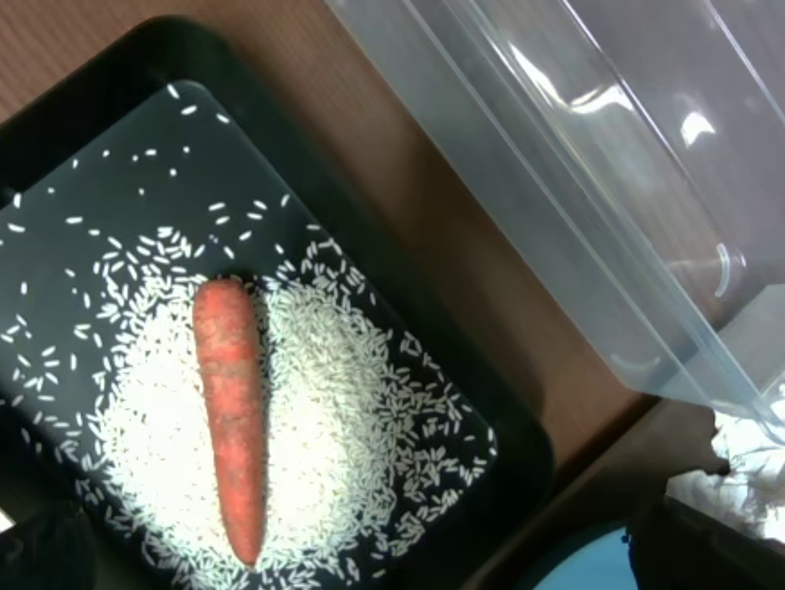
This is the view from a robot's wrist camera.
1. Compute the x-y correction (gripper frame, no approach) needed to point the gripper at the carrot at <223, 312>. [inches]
2.3 in to the left; 1.4 in down
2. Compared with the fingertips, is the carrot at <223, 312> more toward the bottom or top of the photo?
top
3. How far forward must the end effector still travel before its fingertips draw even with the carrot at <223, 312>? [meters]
around 0.159 m
